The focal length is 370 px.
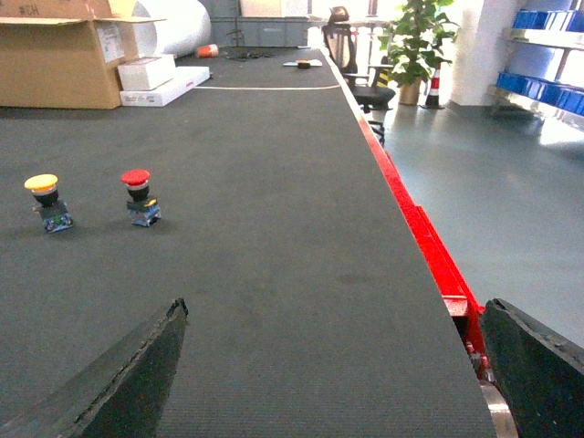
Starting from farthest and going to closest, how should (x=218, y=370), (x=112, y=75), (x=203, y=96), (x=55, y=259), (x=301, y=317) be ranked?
(x=203, y=96), (x=112, y=75), (x=55, y=259), (x=301, y=317), (x=218, y=370)

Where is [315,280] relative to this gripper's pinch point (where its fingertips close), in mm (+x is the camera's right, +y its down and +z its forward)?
(12, 43, 348)

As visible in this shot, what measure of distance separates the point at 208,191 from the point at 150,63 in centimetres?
76.6

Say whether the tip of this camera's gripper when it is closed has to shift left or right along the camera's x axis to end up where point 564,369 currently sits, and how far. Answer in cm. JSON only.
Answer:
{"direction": "right", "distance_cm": 4.7}

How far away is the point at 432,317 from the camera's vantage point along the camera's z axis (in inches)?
15.69

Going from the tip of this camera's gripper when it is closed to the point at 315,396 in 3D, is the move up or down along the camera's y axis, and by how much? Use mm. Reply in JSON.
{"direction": "down", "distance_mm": 126}

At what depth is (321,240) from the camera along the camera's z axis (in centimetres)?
52.9

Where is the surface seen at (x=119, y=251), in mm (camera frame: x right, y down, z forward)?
(-243, 34, 497)

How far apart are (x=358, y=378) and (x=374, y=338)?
0.051 m

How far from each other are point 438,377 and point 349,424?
9.7 centimetres

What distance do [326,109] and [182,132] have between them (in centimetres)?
46.3

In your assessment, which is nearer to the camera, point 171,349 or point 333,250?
point 171,349

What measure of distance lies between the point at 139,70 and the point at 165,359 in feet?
4.191

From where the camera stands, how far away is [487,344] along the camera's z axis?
10.3 cm

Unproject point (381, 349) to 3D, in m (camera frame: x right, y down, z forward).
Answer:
(0.083, 0.121, 0.362)

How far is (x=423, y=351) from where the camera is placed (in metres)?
0.359

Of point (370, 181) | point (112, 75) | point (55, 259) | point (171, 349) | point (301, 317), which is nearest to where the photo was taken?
point (171, 349)

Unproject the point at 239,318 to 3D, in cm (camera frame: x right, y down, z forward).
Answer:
(-6.3, 9.9, 39.4)

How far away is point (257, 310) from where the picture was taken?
404 millimetres

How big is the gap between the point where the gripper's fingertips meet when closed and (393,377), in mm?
273

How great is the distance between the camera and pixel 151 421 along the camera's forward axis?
0.275 feet

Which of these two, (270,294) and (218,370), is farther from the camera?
(270,294)

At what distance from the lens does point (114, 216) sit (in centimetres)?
57.8

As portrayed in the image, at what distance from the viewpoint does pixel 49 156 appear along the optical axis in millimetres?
812

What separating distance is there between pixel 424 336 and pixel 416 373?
1.91 inches

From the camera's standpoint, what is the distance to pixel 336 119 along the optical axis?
107.6 cm

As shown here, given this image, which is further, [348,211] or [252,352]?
[348,211]
